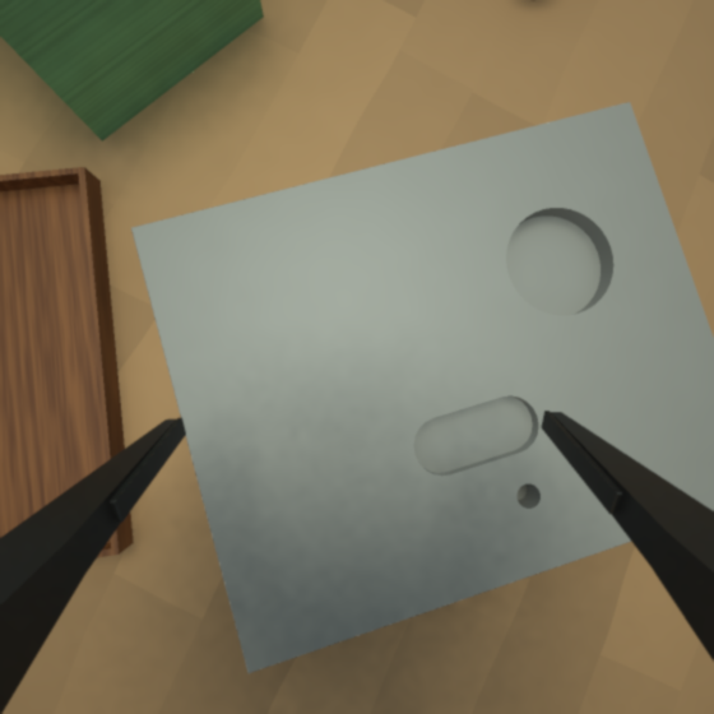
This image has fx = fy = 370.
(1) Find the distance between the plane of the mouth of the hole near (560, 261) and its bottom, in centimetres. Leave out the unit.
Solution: 0.8
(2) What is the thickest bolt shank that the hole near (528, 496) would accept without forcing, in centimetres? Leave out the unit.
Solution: 1.0
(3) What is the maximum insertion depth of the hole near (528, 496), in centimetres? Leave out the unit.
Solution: 1.1
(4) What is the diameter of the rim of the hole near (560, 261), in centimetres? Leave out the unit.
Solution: 4.6
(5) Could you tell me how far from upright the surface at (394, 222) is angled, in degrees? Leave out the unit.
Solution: 90
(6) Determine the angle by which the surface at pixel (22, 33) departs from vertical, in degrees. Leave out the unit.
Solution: 0
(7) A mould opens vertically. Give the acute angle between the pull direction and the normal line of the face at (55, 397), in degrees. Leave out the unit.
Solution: 0
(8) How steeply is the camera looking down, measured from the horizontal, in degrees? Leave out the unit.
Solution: 85
